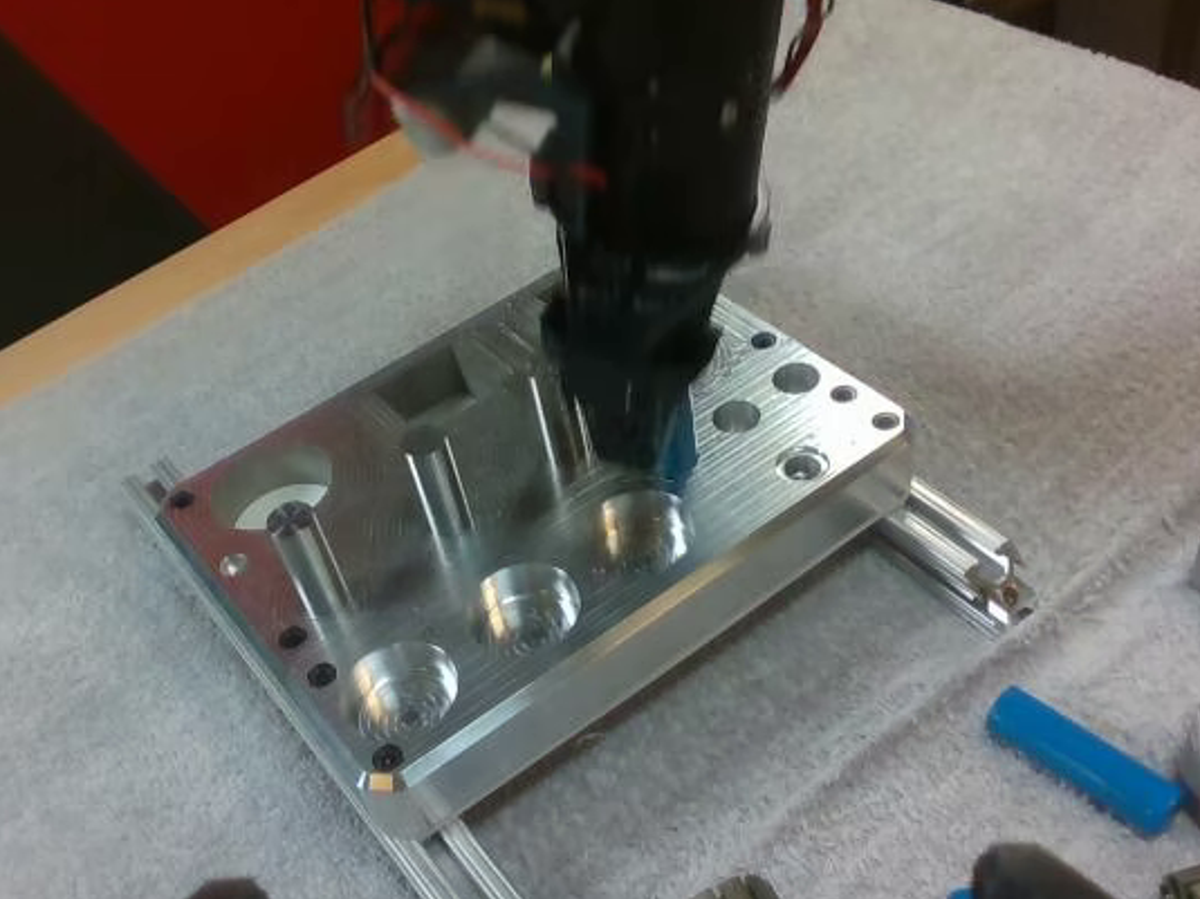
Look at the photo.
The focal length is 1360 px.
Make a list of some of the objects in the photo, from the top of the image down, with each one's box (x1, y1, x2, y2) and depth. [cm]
1. silver metal block: [157, 280, 913, 838]; 47.8 cm
2. grooved metal cylinder: [404, 426, 473, 538]; 46.4 cm
3. grooved metal cylinder: [267, 502, 352, 619]; 44.8 cm
4. blue cylinder: [987, 686, 1187, 836]; 42.6 cm

